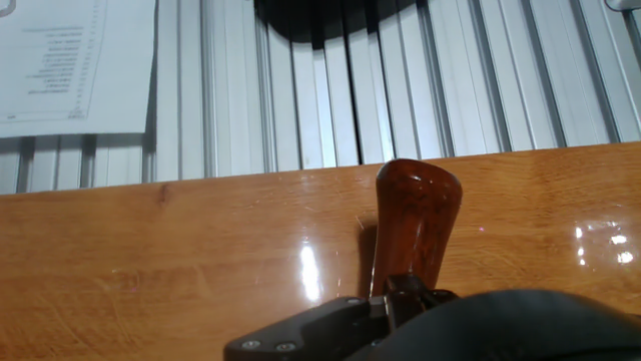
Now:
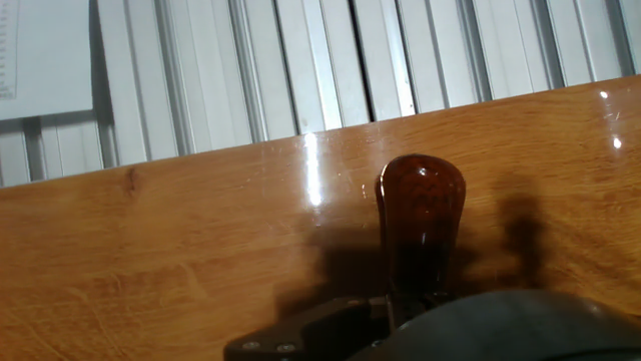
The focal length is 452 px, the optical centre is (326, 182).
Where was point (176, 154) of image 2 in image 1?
[202, 177]
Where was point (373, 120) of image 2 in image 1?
[361, 164]
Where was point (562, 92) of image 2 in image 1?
[509, 155]
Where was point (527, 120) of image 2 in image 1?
[482, 175]
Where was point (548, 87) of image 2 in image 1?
[499, 151]
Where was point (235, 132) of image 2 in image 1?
[251, 165]
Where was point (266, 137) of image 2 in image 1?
[275, 170]
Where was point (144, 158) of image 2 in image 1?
[176, 178]
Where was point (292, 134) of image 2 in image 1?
[297, 169]
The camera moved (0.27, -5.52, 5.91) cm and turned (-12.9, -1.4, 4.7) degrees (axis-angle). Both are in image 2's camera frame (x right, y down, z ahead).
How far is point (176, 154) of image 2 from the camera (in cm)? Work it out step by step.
Match in image 1: (202, 177)
Lens distortion: small
Corrected for the turn = (202, 177) rotated by (12.9, 1.4, -4.7) degrees = (207, 84)
Shift in y = 84 − 154 = -70 px
Pixels from centre = 84 − 182 = -98 px
Depth = (focal length × move down − pixels from centre × move ahead) ÷ shift = (452 × (-5.52) − (-98) × 5.91) ÷ (-70) = (-2495.04 − (-579.18)) ÷ (-70) = -1915.86 ÷ (-70) = 27.4 cm
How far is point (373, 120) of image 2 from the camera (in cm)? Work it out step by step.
Match in image 1: (361, 164)
Lens distortion: small
Corrected for the turn = (361, 164) rotated by (12.9, 1.4, -4.7) degrees = (368, 56)
Shift in y = 56 − 120 = -64 px
Pixels from centre = 56 − 182 = -126 px
Depth = (focal length × move down − pixels from centre × move ahead) ÷ shift = (452 × (-5.52) − (-126) × 5.91) ÷ (-64) = (-2495.04 − (-744.66)) ÷ (-64) = -1750.38 ÷ (-64) = 27.3 cm
